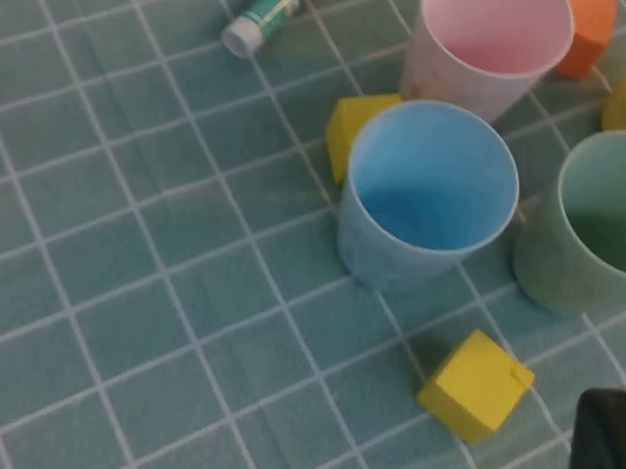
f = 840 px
**Question:** Report the depth value at pixel (486,357). I need it in inches. A rough figure will do. Digits only.
**Answer:** 15

**Question:** Find the depth of pixel (40,46). I need it in inches. A rough figure will do. Digits only.
**Answer:** 18

**Question:** Given pixel (450,120) and pixel (512,70), return the one closer to the camera.
**Answer:** pixel (450,120)

**Question:** What's the camera depth reading for pixel (589,444)? I need it in inches. A rough figure will do. Digits only.
**Answer:** 4

**Question:** How much distance separates the camera from pixel (111,272)? I need it in inches. A rough figure will do. Digits only.
**Answer:** 16

**Question:** Pixel (593,361) is how far from the camera? I need it in inches. A rough figure will do. Digits only.
**Answer:** 17

